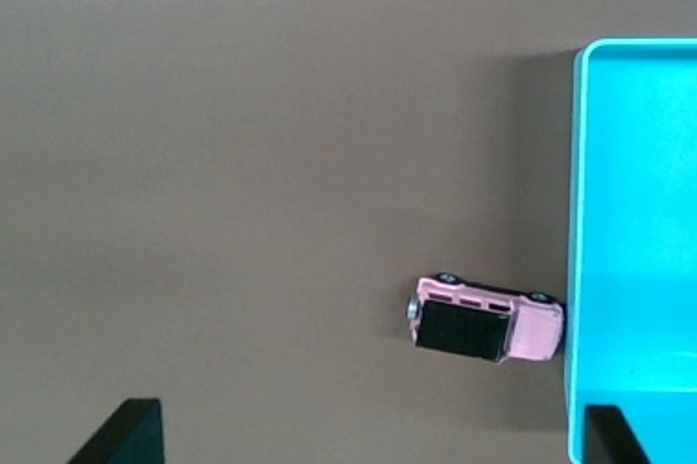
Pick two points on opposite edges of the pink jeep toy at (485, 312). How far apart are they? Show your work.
Real size ~ 5.4 cm
Opposite edges: (477, 356), (491, 286)
Apparent size = sqrt((491 - 477)**2 + (356 - 286)**2) = 71 px
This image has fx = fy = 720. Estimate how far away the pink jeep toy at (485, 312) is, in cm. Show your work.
Distance = focal length * real size / apparent size = 720 * 5.4 / 71 = 54.8 cm
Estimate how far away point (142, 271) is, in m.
0.589
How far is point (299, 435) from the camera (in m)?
0.609
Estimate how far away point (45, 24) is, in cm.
55.6
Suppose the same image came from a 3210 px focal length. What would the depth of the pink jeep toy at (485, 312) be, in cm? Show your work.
Distance = focal length * real size / apparent size = 3210 * 5.4 / 71 = 244.1 cm
